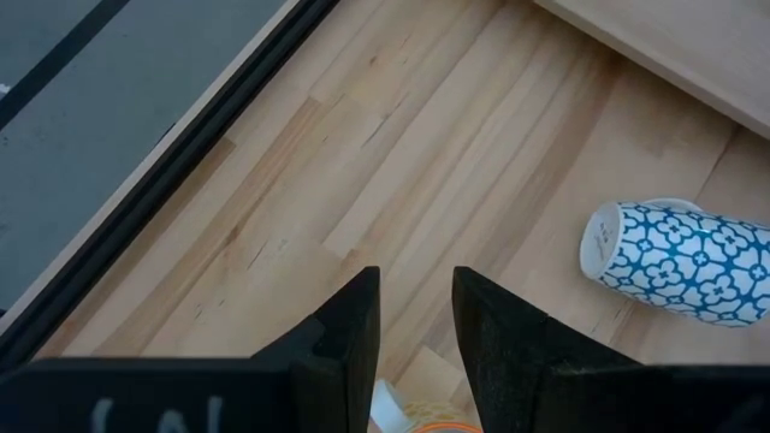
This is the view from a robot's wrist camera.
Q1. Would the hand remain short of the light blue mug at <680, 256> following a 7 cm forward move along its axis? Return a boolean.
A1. true

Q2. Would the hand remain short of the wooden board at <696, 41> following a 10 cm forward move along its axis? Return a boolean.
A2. true

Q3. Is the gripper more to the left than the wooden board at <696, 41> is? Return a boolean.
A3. true

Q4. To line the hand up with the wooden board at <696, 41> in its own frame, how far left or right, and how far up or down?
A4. To line the gripper up with the wooden board at <696, 41> in its own frame, it should move 25.8 cm right and 8.7 cm up.

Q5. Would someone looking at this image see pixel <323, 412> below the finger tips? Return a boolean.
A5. True.

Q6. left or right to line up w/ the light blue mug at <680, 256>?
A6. That's right.

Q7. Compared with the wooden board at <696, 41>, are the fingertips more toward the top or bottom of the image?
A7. The fingertips are closer to the bottom edge than the wooden board at <696, 41>.

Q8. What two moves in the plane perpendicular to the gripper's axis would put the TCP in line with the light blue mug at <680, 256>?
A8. It's 19.3 cm right and 6.0 cm down in the gripper's frame.

